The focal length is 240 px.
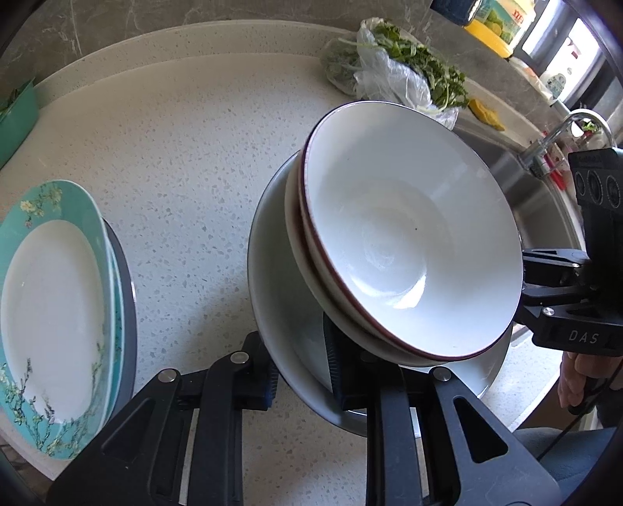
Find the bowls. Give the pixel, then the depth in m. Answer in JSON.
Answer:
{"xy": [413, 249], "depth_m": 0.111}

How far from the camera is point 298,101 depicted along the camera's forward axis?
9.89 inches

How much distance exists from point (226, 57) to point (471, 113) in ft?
1.691

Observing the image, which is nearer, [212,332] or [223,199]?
[212,332]

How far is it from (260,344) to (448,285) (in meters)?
0.090

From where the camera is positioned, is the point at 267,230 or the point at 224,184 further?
the point at 224,184

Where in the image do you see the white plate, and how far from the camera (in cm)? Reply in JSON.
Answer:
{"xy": [273, 272], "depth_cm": 8.7}

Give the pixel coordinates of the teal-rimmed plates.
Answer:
[55,311]

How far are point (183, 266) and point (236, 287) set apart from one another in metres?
0.042

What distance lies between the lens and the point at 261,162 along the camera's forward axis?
0.203 metres

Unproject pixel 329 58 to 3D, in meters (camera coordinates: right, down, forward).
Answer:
(0.037, -0.276, 0.262)

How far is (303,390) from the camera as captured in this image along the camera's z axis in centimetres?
7.7

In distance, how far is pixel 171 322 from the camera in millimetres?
138

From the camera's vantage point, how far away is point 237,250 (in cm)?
16.8

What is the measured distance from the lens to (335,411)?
7.5 centimetres

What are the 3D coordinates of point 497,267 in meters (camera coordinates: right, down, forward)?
(0.092, 0.008, 0.087)

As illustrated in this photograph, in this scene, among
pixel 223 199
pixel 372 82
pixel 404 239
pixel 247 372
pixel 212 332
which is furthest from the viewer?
pixel 372 82

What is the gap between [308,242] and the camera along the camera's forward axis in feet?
0.209

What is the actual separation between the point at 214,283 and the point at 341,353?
107 millimetres

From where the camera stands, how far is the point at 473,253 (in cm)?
9.8
